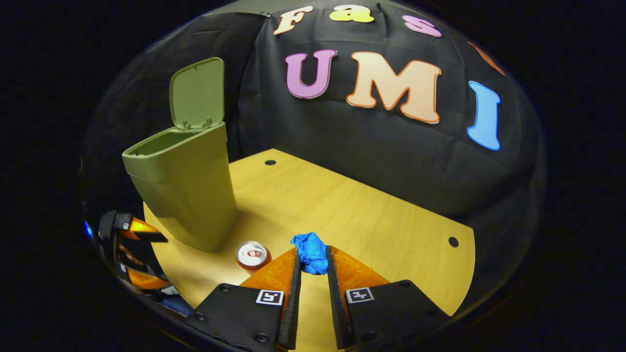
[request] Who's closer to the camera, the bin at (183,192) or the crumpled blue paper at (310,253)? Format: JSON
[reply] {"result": "crumpled blue paper"}
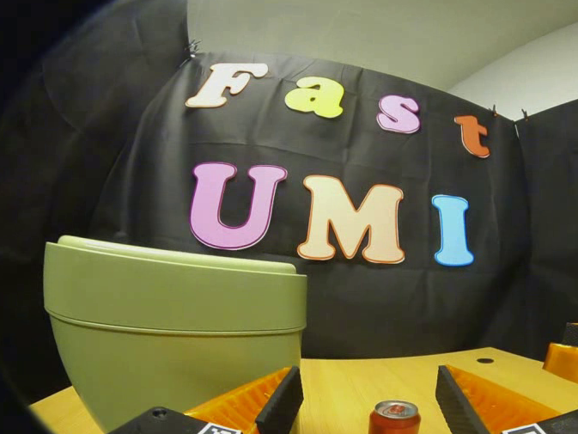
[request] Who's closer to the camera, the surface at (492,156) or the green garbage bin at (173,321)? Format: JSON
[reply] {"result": "green garbage bin at (173,321)"}
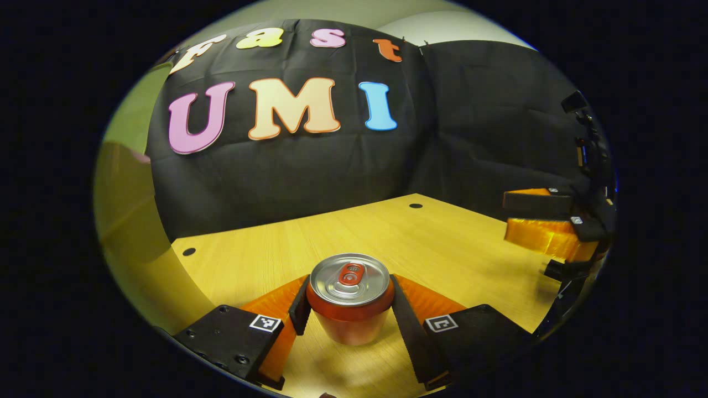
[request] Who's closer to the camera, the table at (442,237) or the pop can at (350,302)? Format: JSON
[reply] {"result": "pop can"}
